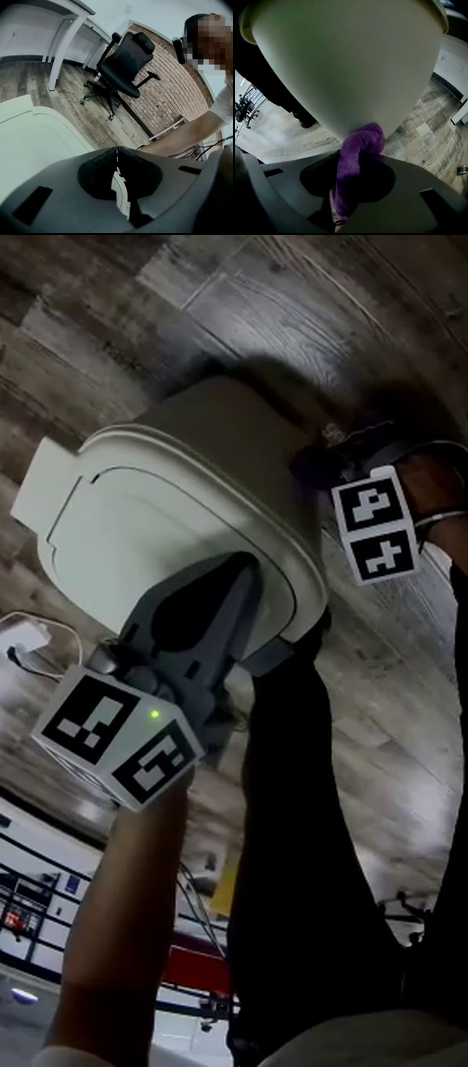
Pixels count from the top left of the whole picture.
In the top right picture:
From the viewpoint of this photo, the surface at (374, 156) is 7.5 cm away.
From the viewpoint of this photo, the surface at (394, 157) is 23.3 cm away.
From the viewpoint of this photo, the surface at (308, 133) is 37.7 cm away.
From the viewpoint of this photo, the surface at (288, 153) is 30.1 cm away.
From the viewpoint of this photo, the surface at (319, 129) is 38.1 cm away.
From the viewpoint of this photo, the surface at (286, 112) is 58.9 cm away.
